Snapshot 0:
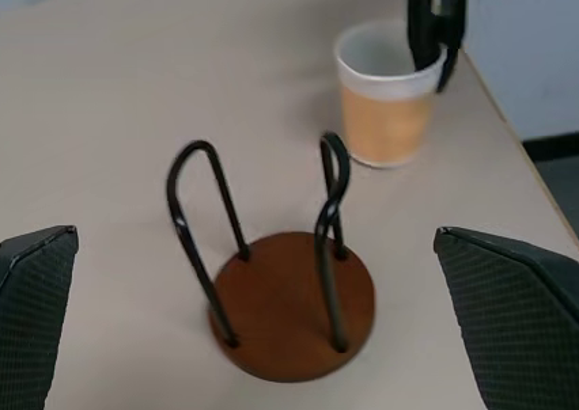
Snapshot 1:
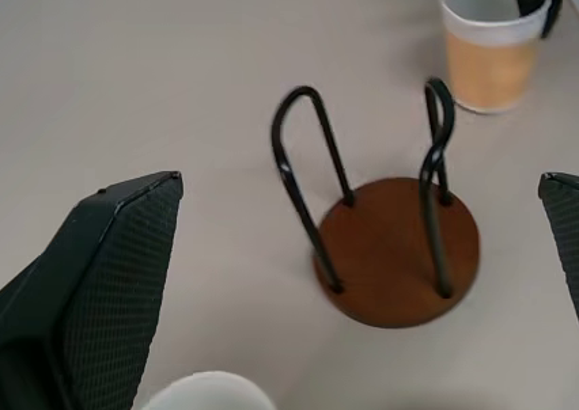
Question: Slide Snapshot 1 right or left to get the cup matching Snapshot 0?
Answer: left

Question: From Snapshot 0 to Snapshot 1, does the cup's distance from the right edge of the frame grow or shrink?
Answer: shrink

